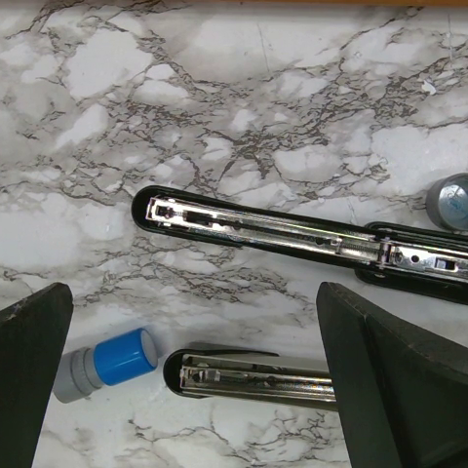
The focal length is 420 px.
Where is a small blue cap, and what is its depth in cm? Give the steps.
Location: (125, 353)
Opposite edges: (95, 368), (154, 346)
Apparent size = sqrt((154 - 95)**2 + (368 - 346)**2) = 63 px
Actual size ~ 3.7 cm
Depth = focal length * actual size / apparent size = 420 * 3.7 / 63 = 24.7 cm
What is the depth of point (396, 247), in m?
0.23
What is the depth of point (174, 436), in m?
0.27
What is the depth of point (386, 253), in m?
0.23
